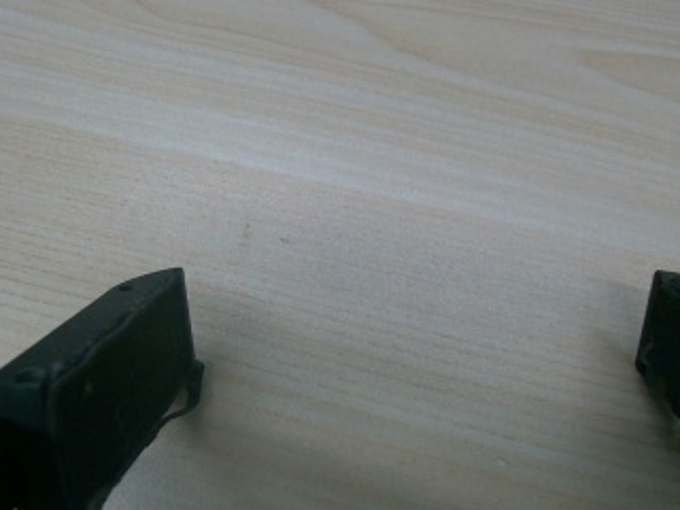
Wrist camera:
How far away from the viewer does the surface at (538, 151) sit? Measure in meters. 0.119 m
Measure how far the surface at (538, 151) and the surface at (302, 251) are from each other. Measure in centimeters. 6.8 cm
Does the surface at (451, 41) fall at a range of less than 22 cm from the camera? yes
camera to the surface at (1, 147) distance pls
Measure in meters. 0.131 m
